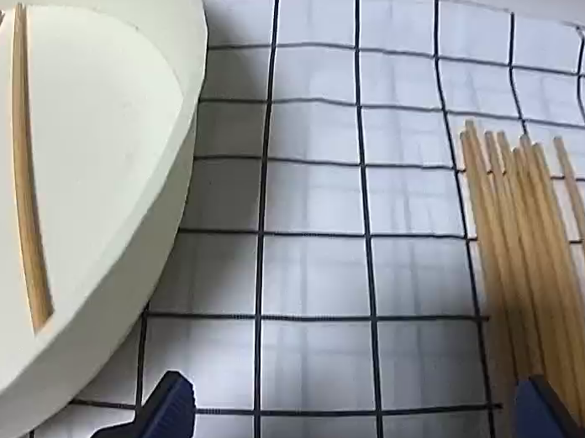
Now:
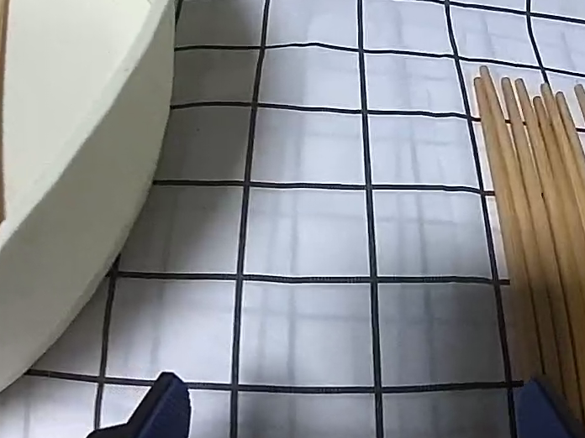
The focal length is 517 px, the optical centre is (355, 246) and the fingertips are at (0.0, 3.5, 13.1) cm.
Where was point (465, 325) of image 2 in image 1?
[452, 356]
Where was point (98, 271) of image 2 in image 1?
[136, 314]
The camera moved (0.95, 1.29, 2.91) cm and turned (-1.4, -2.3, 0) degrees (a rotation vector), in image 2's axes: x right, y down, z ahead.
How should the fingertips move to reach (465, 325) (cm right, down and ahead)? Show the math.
Match in image 1: (452, 356)
Lens distortion: too large to triangulate
Estimated depth ≈ 18.1 cm
Right of the camera ≈ 4.0 cm
Down from the camera ≈ 2.8 cm
From the fingertips = (right, down, depth) - fingertips = (4.0, 2.8, 18.1) - (0.0, 3.5, 13.1) = (4.0, -0.7, 5.0) cm
Between the fingers? no
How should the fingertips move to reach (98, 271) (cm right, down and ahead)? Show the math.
Match in image 1: (136, 314)
Lens distortion: too large to triangulate
Estimated depth ≈ 15.4 cm
Right of the camera ≈ -8.4 cm
Down from the camera ≈ 0.8 cm
From the fingertips = (right, down, depth) - fingertips = (-8.4, 0.8, 15.4) - (0.0, 3.5, 13.1) = (-8.4, -2.7, 2.3) cm
Between the fingers? no
